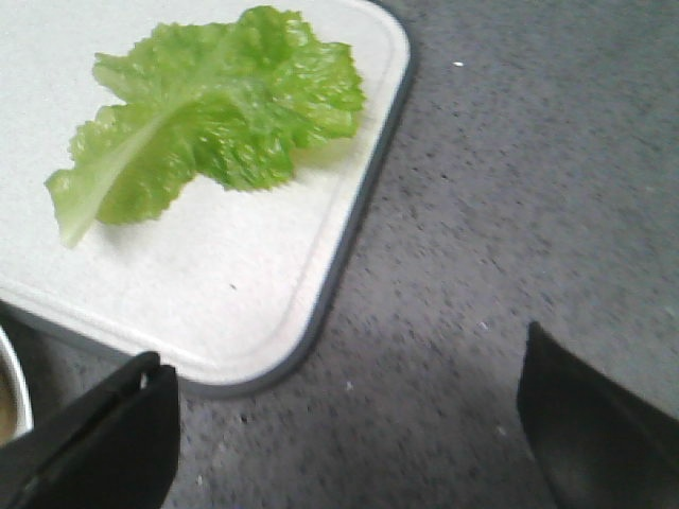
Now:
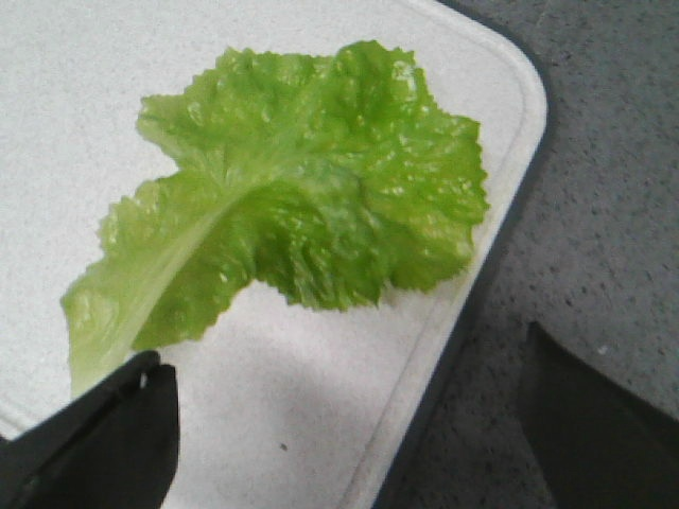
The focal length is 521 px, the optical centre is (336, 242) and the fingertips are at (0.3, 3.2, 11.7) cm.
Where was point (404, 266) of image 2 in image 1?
[308, 145]
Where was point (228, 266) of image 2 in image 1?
[174, 164]
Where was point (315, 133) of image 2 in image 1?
[230, 65]
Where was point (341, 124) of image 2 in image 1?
[250, 59]
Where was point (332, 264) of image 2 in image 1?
[255, 157]
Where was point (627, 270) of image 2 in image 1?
[486, 150]
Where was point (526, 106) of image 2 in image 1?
[394, 46]
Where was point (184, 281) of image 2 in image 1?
[140, 173]
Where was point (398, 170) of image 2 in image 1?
[296, 83]
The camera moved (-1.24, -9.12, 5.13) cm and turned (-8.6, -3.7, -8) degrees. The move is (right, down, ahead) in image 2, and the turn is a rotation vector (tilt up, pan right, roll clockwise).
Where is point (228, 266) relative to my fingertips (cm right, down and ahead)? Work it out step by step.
Match in image 1: (174, 164)
Lens distortion: small
With the camera's turn undone = (174, 164) rotated by (8.6, 3.7, 8) degrees = (223, 64)
Parallax in y = 64 - 266 = -202 px
Pixels from centre = 64 - 242 = -178 px
Depth = (focal length * move down - pixels from centre * move ahead) / parallax = (521 * (-9.12) - (-178) * 5.13) / (-202) = (-4751.52 - (-913.14)) / (-202) = -3838.38 / (-202) = 19.0 cm
Right of the camera = (x - centre x) * depth / focal length = (228 - 336) * 19.0 / 521 = -3.9 cm
Down from the camera = (y - centre y) * depth / focal length = (266 - 242) * 19.0 / 521 = 0.9 cm
Offset = (right, down, depth) - fingertips = (-3.9, 0.9, 19.0) - (0.3, 3.2, 11.7) = (-4.2, -2.3, 7.3) cm
If I closed now, would that point be between the fingertips? no
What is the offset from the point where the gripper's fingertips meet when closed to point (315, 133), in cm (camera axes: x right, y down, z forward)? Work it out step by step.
Match in image 1: (230, 65)
Lens distortion: small
With the camera's turn undone = (230, 65) rotated by (8.6, 3.7, 8) degrees = (291, -37)
Parallax in y = -37 - 133 = -170 px
Pixels from centre = -37 - 242 = -279 px
Depth = (focal length * move down - pixels from centre * move ahead) / parallax = (521 * (-9.12) - (-279) * 5.13) / (-170) = (-4751.52 - (-1431.27)) / (-170) = -3320.25 / (-170) = 19.5 cm
Right of the camera = (x - centre x) * depth / focal length = (315 - 336) * 19.5 / 521 = -0.8 cm
Down from the camera = (y - centre y) * depth / focal length = (133 - 242) * 19.5 / 521 = -4.1 cm
Offset = (right, down, depth) - fingertips = (-0.8, -4.1, 19.5) - (0.3, 3.2, 11.7) = (-1.1, -7.3, 7.8) cm
If I closed now, would that point be between the fingertips? no
